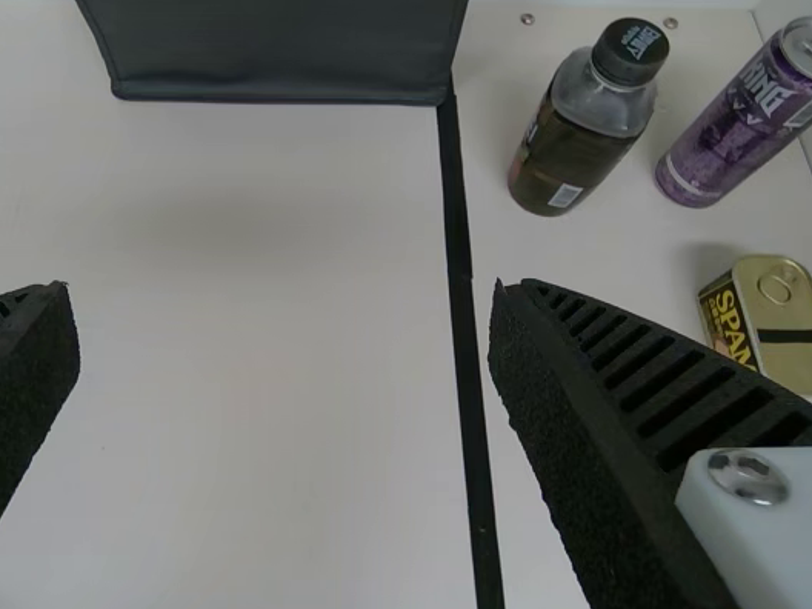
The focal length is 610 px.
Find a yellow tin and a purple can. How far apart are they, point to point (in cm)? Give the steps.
Yellow tin: pixel (771, 322), depth ≈ 41.2 cm
Purple can: pixel (742, 113), depth ≈ 41.2 cm
Gap in the image plane ≈ 14.6 cm
Depth gap = 41.2 − 41.2 = 0.0 cm
Total distance = √(gap in the image plane² + depth gap²) = √(14.6² + 0.0²) = 14.6 cm
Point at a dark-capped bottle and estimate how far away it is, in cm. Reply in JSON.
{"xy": [582, 129], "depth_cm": 39.5}
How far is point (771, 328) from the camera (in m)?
0.410
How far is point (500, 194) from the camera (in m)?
0.505
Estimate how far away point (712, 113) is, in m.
0.442
